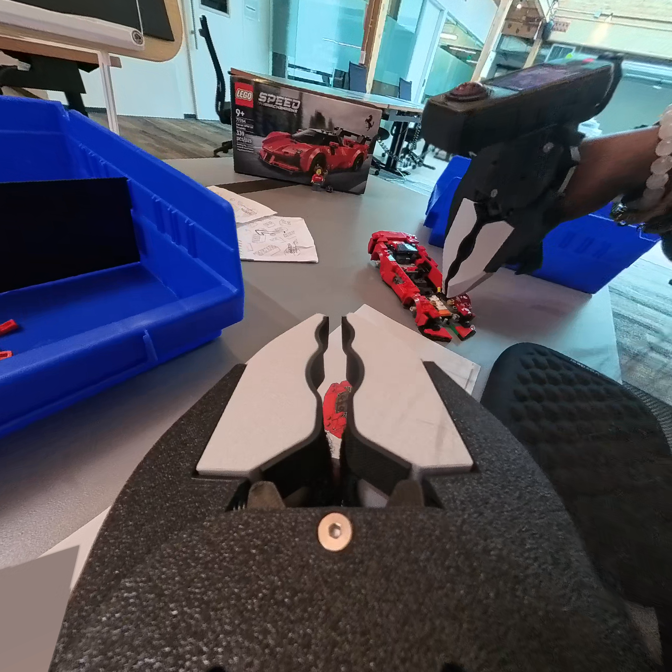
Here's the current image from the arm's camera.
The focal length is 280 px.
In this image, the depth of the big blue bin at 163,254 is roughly 23.6 cm.
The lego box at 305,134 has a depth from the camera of 51.7 cm.
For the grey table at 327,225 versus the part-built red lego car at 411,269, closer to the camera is the part-built red lego car.
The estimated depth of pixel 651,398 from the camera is 32.8 cm.
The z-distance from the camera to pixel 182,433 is 7.2 cm.
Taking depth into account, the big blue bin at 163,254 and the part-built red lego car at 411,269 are 25.5 cm apart.
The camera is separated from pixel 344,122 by 51.0 cm.
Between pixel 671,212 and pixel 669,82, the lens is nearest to pixel 671,212.
